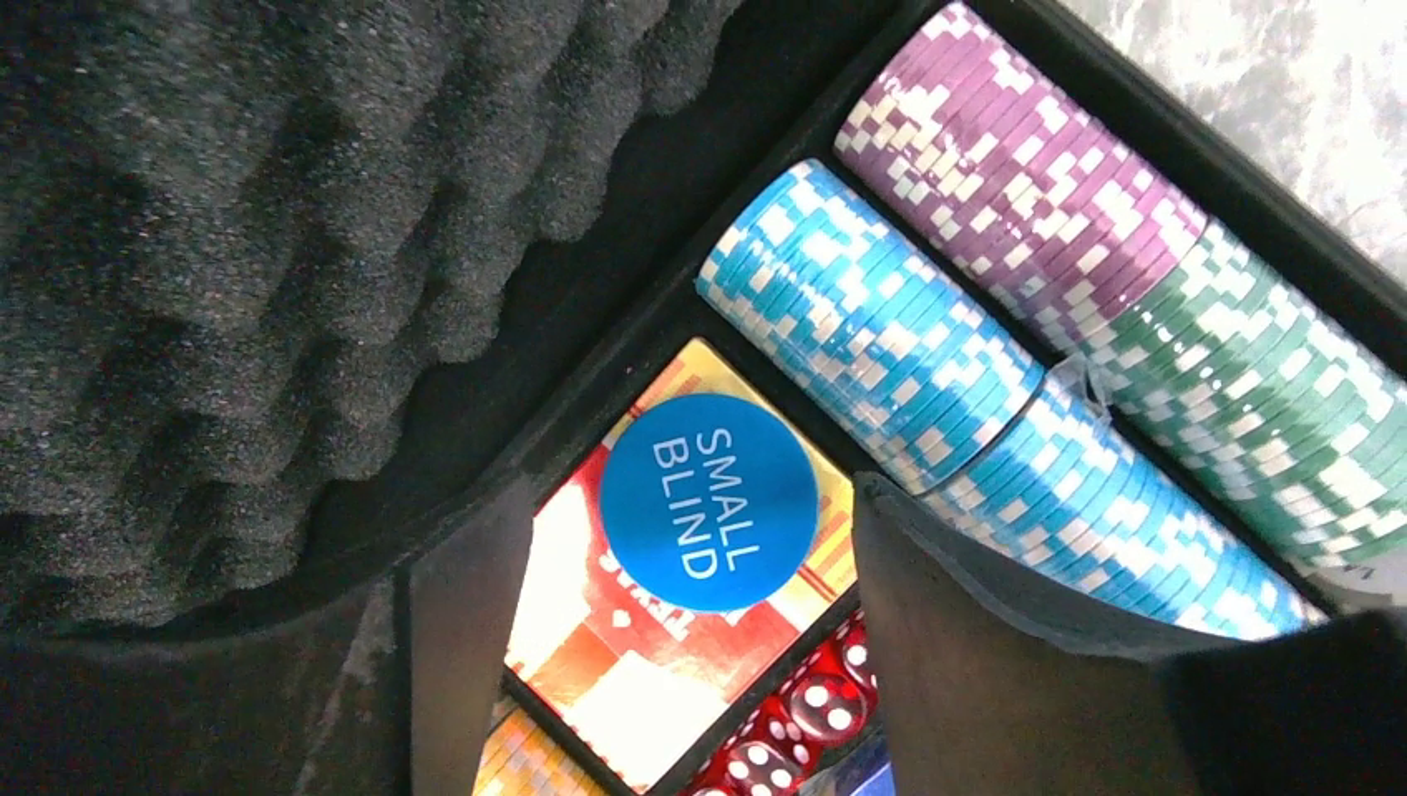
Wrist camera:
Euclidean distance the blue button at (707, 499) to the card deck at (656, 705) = 5 centimeters
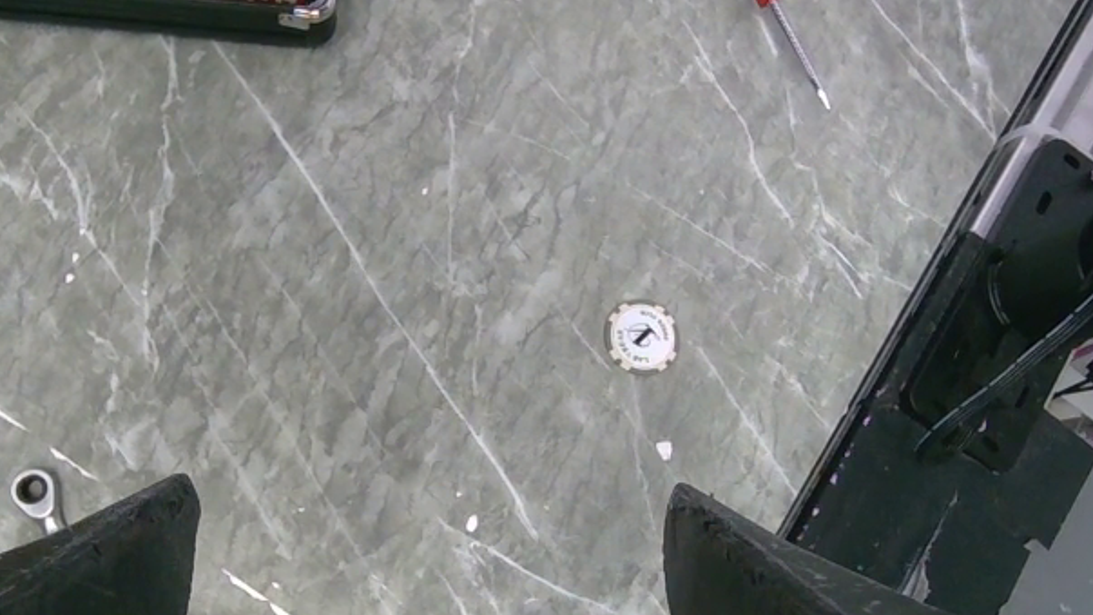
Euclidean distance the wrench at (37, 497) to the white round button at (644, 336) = 30 centimeters
